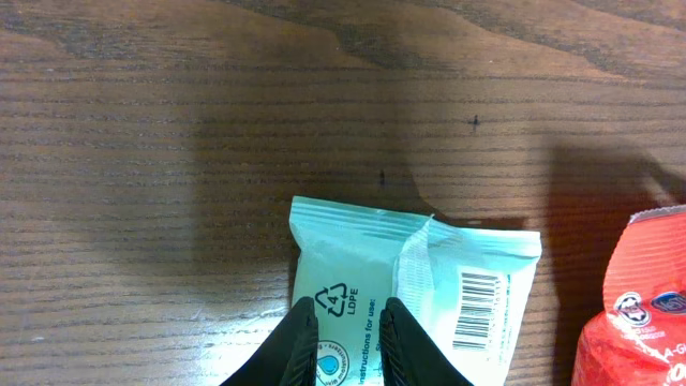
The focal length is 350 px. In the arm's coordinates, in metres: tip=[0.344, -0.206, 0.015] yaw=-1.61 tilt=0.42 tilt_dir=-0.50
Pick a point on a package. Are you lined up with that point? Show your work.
Package: at (379, 253)
Spot straight below the gripper: (340, 311)
Offset right in the picture ≈ 0.013 m
Offset up in the picture ≈ 0.016 m
Picture right, in the arm's axes = (cos(yaw), sin(yaw)) = (cos(-1.61), sin(-1.61)) = (-0.039, -0.999)
Picture up, in the arm's axes = (-sin(yaw), cos(yaw)) = (0.999, -0.039)
Move = offset right × picture right + offset up × picture up = 0.013 × (-0.039, -0.999) + 0.016 × (0.999, -0.039) = (0.015, -0.014) m
New position = tip + move = (0.344, -0.206) + (0.015, -0.014) = (0.359, -0.220) m
Length of the move = √(0.015² + (-0.014)²) = 0.021 m
Lined up (within 0.02 m)? 0.021 ≥ 0.02, so no
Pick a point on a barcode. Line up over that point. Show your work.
Barcode: at (479, 285)
Spot straight below the gripper: (340, 311)
Offset right in the picture ≈ 0.046 m
Offset up in the picture ≈ 0.004 m
Picture right, in the arm's axes = (cos(yaw), sin(yaw)) = (cos(-1.61), sin(-1.61)) = (-0.039, -0.999)
Picture up, in the arm's axes = (-sin(yaw), cos(yaw)) = (0.999, -0.039)
Move = offset right × picture right + offset up × picture up = 0.046 × (-0.039, -0.999) + 0.004 × (0.999, -0.039) = (0.002, -0.046) m
New position = tip + move = (0.344, -0.206) + (0.002, -0.046) = (0.346, -0.252) m
Length of the move = √(0.002² + (-0.046)²) = 0.046 m
Already lined up (within 0.02 m)? 0.046 ≥ 0.02, so no
